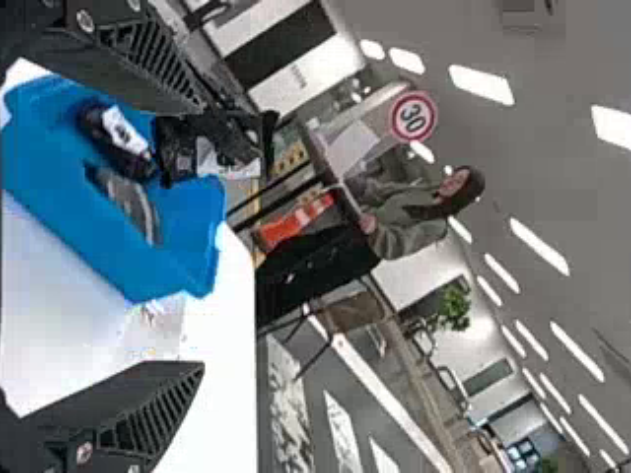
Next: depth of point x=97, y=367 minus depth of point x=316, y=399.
-2.63 m
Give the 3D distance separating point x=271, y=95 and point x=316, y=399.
5.25 m
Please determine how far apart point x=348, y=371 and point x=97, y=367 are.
3.94 m
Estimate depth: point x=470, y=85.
4.27 m
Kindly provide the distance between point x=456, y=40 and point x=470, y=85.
0.48 m
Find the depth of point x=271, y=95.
6.94 m
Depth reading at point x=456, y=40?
4.06 m
